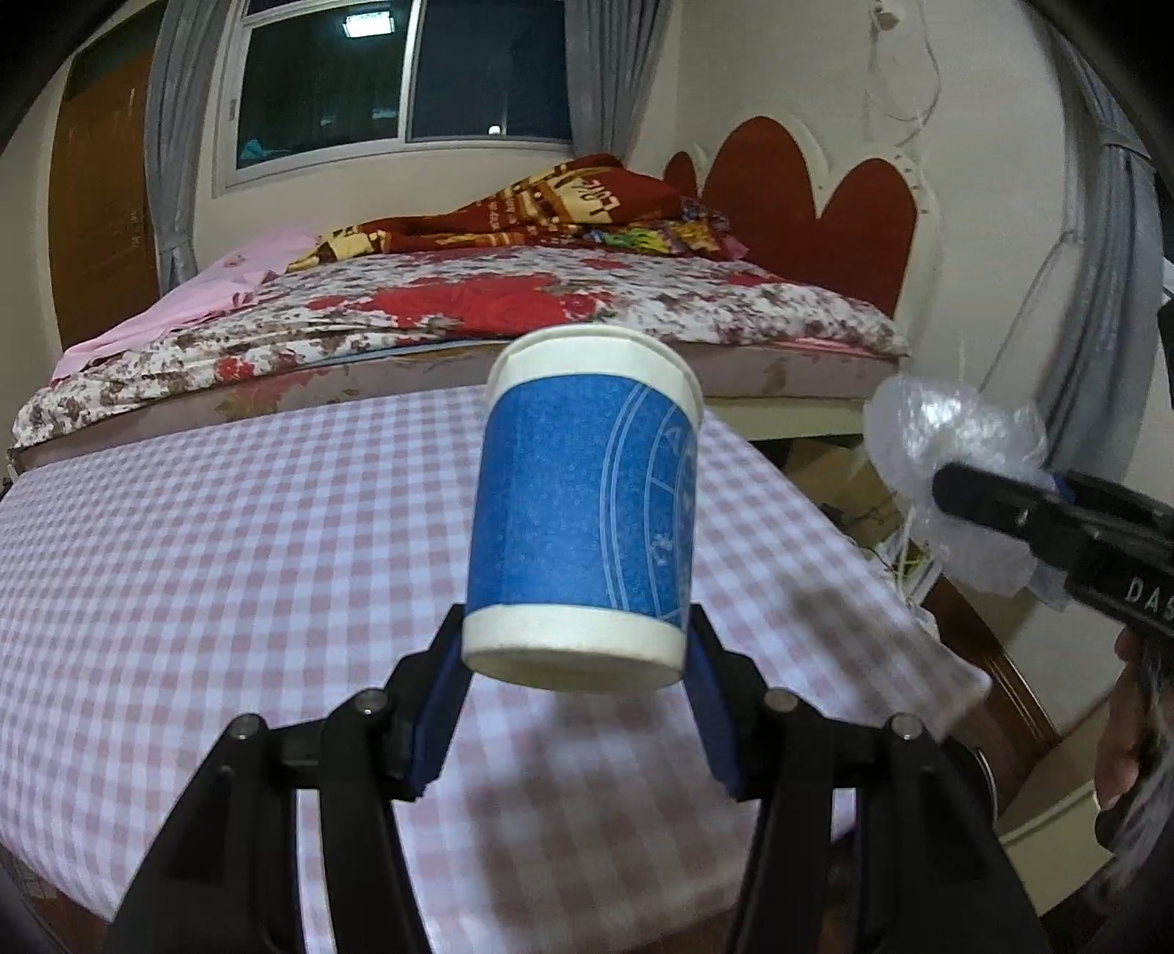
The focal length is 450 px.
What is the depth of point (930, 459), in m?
0.120
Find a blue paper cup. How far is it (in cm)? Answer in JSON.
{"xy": [580, 558], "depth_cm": 8.8}
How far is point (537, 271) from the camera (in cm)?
76.3
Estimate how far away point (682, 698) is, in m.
0.226
